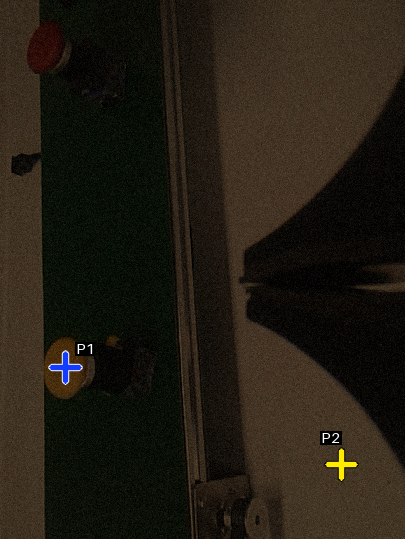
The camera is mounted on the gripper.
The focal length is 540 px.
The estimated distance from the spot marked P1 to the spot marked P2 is 8 inches.
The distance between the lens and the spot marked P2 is 14 inches.
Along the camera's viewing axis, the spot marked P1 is 13 inches out.
